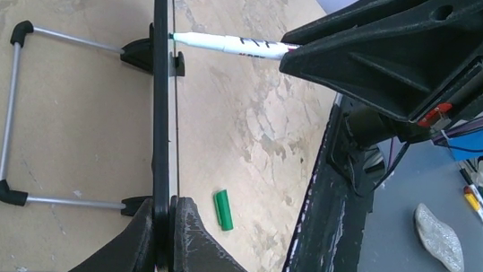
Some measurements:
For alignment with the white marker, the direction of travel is right.
